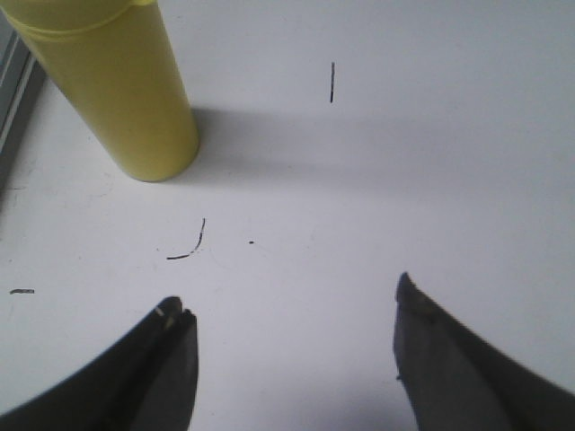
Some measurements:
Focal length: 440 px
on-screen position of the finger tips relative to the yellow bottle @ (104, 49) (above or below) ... below
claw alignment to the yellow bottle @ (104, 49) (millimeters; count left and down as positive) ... 83, -66
